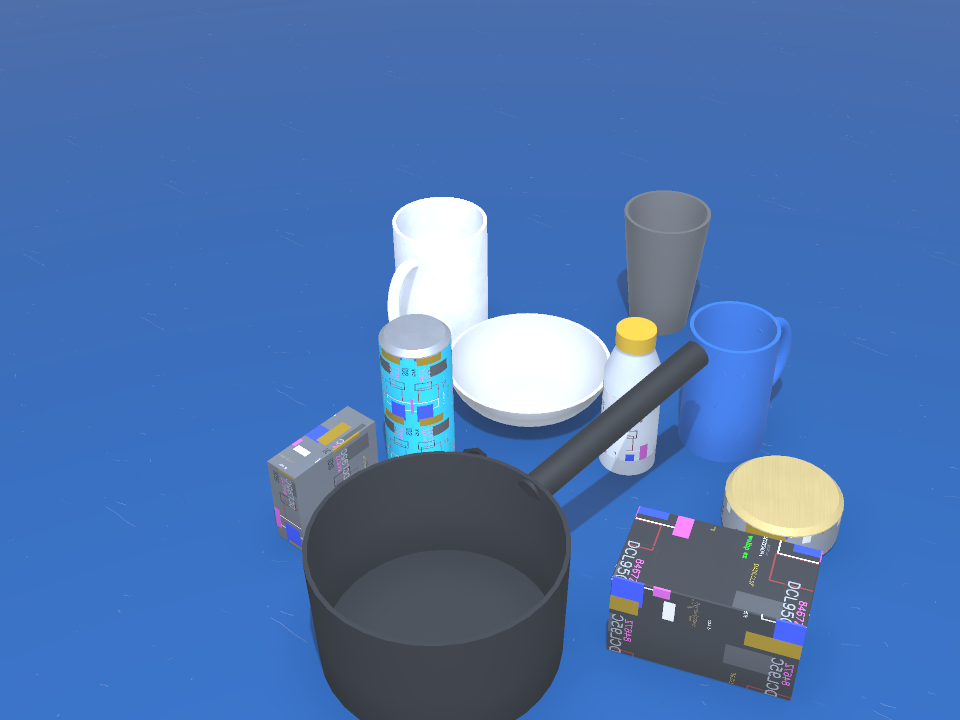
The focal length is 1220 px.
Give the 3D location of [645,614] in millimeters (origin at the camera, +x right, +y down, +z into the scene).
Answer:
(107, 164, 789)

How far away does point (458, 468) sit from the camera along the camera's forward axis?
84.6 cm

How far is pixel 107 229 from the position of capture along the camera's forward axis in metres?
1.268

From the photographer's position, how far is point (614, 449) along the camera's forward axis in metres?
0.948

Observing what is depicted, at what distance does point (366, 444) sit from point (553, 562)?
0.172 metres

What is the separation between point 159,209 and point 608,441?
662 millimetres

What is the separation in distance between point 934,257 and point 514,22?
28.85 inches

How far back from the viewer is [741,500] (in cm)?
88.5

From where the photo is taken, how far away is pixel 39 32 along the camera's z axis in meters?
1.691

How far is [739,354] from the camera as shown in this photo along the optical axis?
90.5cm

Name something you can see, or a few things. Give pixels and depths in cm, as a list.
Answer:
- cup [664,255]: 104.6 cm
- mug [732,380]: 92.1 cm

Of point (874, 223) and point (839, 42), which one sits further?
point (839, 42)

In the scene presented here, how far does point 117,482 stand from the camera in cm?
96.1

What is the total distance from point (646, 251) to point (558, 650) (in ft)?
1.284

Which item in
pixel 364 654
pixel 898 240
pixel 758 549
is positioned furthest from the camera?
pixel 898 240

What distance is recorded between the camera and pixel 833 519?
34.31 inches

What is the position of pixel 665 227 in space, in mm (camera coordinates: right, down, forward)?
(167, -120, 1104)

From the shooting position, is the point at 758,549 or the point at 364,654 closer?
the point at 364,654
